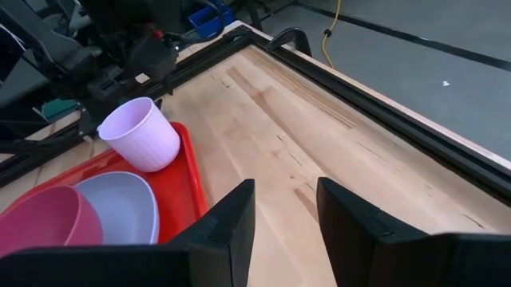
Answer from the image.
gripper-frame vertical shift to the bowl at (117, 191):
14.6 cm down
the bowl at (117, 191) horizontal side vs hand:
left
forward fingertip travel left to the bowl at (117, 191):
23.9 cm
